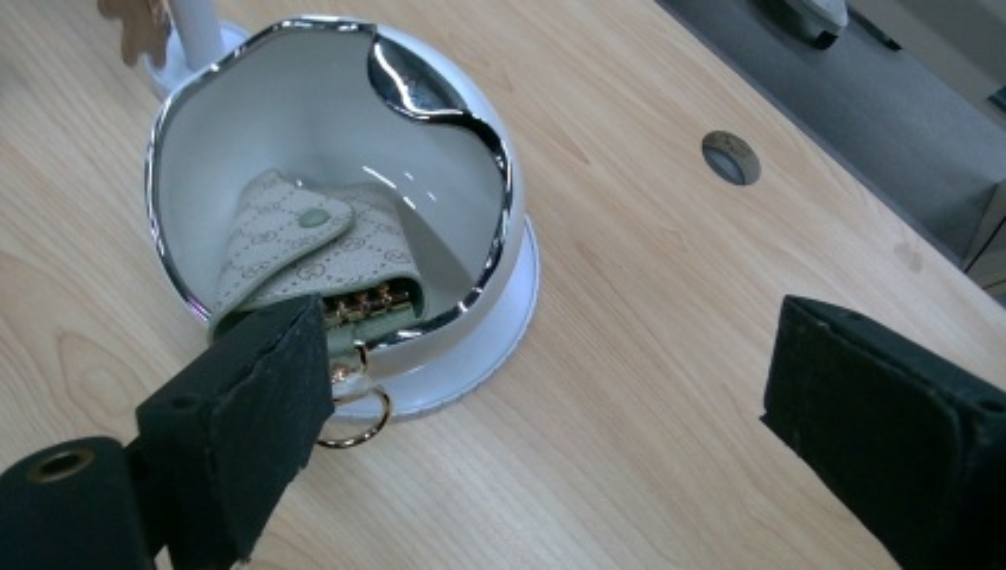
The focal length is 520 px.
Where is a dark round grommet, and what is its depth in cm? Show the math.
Position in the image: (729, 155)
Endpoints: (707, 134), (754, 181)
Size in pixels = √((754 - 707)² + (181 - 134)²) = 66 px
Real size ≈ 4.8 cm
Distance = focal length × real size / size in pixels = 520 × 4.8 / 66 = 37.8 cm
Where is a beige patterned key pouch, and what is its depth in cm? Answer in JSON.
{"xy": [285, 243], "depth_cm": 16.9}
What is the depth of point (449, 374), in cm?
24.0
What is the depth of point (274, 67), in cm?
20.1
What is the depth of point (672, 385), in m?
0.286
